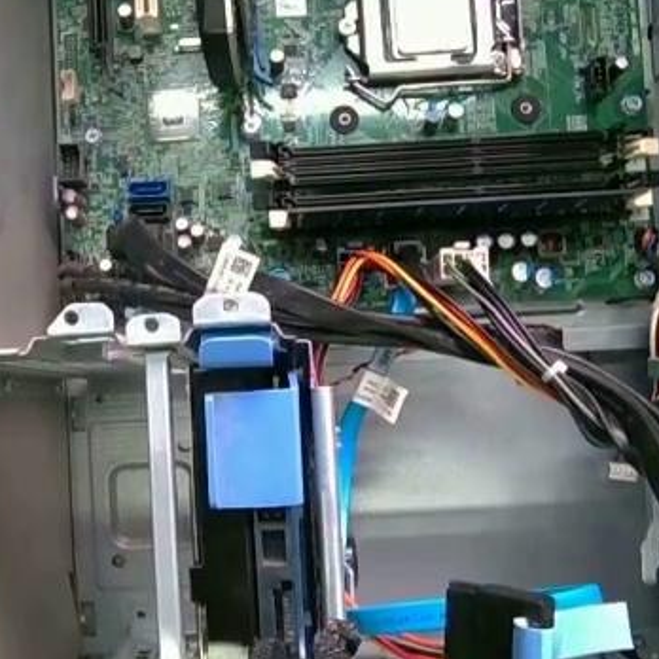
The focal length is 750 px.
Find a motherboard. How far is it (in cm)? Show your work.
Position in the image: (319, 88)
Edges: (57, 108), (646, 108)
Span in pixels = 646 - 57 = 589 px
True span ~ 24.3 cm
Distance = focal length * true span / span in pixels = 750 * 24.3 / 589 = 30.9 cm
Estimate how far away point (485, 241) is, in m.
0.295
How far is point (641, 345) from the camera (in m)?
0.306
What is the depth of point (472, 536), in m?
0.320
